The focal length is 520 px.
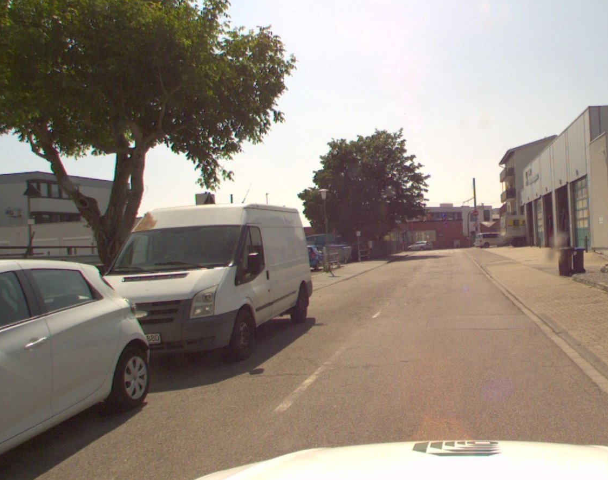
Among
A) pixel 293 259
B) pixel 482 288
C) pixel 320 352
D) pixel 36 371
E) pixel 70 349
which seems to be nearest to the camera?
pixel 36 371

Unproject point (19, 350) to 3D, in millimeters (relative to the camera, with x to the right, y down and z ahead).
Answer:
(-1932, 790, 4472)

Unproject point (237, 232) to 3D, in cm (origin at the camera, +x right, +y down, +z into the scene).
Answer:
(-96, -12, 924)

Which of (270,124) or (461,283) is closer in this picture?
(270,124)

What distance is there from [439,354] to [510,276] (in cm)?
1274

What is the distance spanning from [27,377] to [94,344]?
2.64 feet

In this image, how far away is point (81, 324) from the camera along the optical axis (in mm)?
5142

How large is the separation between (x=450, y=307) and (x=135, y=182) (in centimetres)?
946

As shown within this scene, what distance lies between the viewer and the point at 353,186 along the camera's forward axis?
49.2m

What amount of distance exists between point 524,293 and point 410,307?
3323 mm

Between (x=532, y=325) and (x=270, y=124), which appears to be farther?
(x=270, y=124)

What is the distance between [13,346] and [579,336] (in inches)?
256

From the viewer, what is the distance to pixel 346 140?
50404 millimetres

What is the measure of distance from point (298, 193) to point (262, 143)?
36.5m

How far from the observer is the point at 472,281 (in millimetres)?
17437

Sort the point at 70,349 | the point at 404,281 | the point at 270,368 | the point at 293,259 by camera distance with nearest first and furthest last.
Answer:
the point at 70,349, the point at 270,368, the point at 293,259, the point at 404,281

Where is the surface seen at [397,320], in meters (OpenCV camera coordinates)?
(1.86, 1.54, 10.02)

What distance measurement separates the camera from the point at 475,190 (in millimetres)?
70360

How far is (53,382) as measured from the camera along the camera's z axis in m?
4.75

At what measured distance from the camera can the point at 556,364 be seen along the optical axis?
18.6ft

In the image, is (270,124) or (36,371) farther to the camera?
(270,124)

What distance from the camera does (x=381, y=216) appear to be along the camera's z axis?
5080cm

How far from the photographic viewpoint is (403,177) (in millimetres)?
50582
